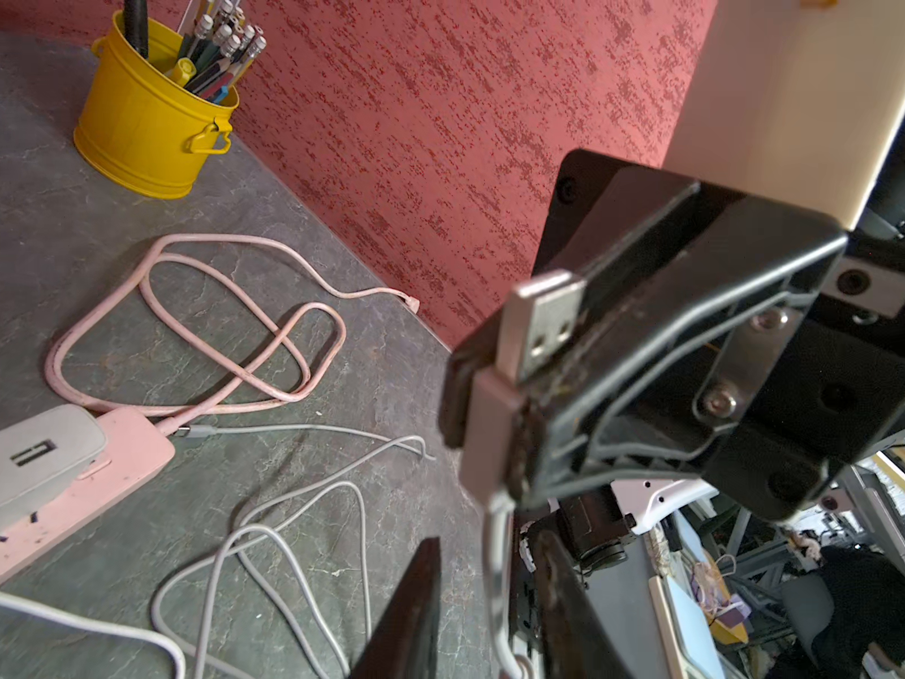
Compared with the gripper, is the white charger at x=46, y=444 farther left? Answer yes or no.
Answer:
yes
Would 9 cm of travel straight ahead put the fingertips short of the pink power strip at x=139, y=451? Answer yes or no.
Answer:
yes
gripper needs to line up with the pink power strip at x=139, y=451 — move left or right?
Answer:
left
